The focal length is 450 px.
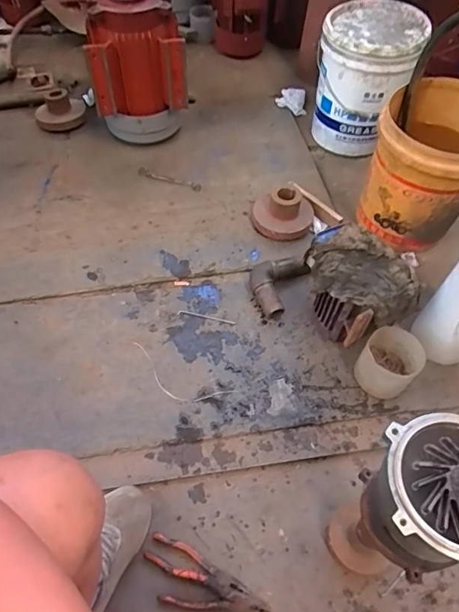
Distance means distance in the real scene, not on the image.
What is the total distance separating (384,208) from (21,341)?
0.956 meters

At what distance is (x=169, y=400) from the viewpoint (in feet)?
3.157

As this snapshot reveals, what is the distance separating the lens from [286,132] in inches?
61.81

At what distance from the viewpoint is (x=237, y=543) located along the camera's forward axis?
0.821m

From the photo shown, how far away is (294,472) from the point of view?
90.3 centimetres

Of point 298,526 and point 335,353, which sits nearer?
point 298,526

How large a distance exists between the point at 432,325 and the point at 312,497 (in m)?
0.457

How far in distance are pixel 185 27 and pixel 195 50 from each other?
8.6 cm

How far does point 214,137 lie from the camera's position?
1476mm

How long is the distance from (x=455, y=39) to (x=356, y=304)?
1.238 metres

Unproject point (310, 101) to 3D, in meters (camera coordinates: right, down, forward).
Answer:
(0.278, -0.703, 1.607)

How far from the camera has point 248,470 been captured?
0.895 meters

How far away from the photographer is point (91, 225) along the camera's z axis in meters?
1.261

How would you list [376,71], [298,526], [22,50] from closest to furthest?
[298,526], [376,71], [22,50]

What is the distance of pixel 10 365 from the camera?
0.996 metres

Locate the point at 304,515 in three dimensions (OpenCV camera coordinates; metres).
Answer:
(0.148, 0.413, 0.857)

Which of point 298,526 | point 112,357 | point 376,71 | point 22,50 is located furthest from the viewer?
point 22,50

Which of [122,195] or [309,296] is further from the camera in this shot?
[122,195]

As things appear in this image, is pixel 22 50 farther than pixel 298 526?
Yes

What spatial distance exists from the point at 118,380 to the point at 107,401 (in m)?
0.056

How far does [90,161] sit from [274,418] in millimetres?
1012

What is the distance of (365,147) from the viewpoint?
58.07 inches

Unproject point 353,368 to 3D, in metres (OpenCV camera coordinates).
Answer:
(0.281, 0.146, 1.020)
